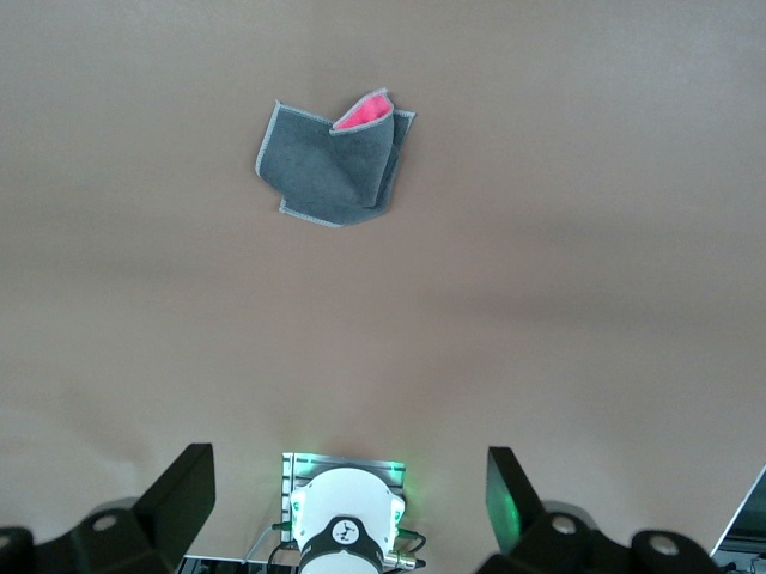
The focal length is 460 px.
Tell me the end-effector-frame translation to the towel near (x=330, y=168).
The towel is 5.0 centimetres left, 15.6 centimetres up and 39.9 centimetres forward.

